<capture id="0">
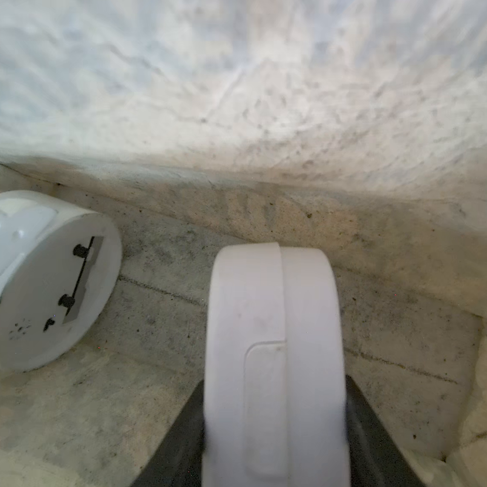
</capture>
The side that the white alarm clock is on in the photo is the left.
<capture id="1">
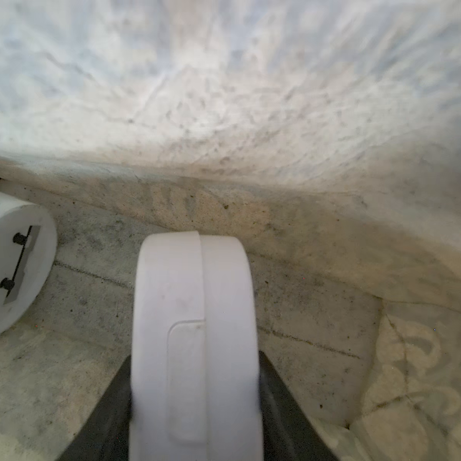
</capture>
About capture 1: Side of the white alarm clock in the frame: left.
